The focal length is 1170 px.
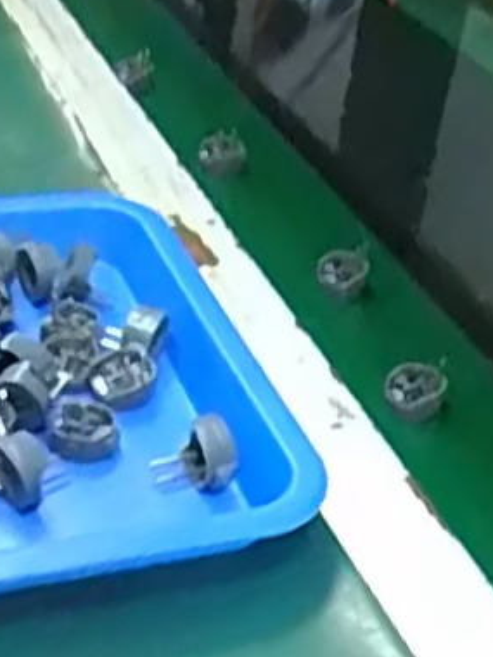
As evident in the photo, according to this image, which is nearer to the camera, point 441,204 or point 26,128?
point 26,128

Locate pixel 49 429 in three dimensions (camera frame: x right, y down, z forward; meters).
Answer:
(-0.081, 0.042, 0.478)

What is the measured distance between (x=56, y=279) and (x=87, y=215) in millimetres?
49

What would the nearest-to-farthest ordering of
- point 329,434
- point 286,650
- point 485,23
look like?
point 286,650, point 329,434, point 485,23

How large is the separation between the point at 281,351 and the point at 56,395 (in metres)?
0.12

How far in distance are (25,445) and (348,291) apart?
0.814 ft

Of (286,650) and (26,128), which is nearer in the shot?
(286,650)

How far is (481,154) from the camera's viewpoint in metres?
1.35

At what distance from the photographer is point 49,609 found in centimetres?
41.7

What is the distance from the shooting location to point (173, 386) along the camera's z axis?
1.753 feet

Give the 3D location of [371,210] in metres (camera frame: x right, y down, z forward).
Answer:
(0.145, -0.138, 1.394)

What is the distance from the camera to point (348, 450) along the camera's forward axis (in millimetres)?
513

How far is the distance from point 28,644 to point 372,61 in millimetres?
1120

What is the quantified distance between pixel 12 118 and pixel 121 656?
1.606 ft

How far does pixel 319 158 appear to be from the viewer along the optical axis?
4.698 feet

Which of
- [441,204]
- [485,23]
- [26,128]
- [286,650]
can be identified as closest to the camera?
[286,650]

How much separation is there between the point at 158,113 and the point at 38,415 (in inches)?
15.59

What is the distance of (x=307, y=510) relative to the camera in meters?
0.42

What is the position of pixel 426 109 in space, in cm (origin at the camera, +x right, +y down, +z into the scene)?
(19.8, -24.1, 132.2)

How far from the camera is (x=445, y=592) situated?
1.455 ft

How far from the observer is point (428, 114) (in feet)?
4.35

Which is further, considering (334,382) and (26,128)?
(26,128)

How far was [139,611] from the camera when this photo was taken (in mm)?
417
